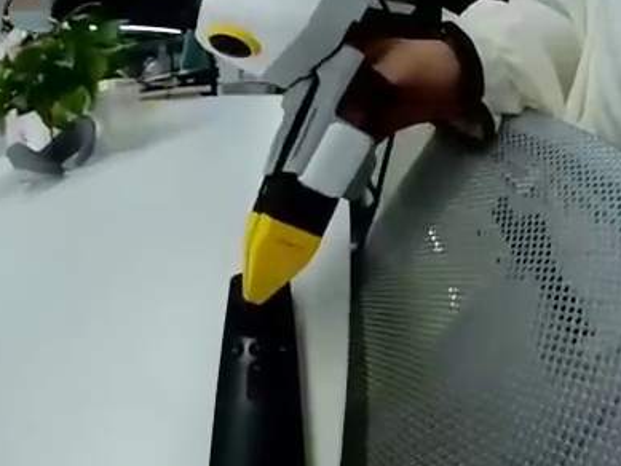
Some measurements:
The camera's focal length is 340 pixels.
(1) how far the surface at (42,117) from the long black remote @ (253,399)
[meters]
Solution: 0.645
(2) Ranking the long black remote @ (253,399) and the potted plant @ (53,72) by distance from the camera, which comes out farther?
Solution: potted plant
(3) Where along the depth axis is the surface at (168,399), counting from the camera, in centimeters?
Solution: 13.4
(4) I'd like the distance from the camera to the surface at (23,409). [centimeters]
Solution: 11.0
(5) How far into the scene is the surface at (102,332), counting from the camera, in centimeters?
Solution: 16.7
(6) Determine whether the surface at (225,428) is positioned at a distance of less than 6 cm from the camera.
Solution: nope
